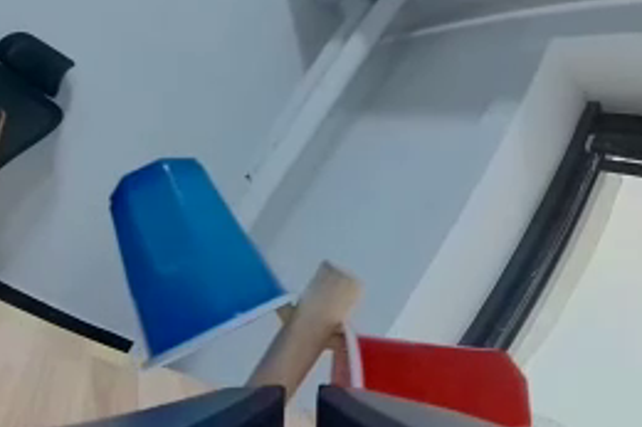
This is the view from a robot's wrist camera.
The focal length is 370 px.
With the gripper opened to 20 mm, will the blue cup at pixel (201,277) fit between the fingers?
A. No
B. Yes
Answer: A
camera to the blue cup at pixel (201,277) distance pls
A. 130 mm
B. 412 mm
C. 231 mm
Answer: A
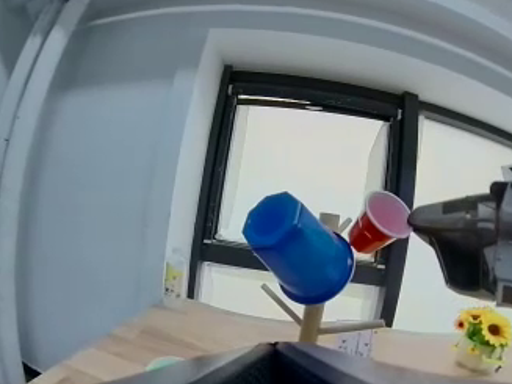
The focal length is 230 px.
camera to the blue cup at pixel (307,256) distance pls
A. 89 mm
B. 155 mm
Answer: B
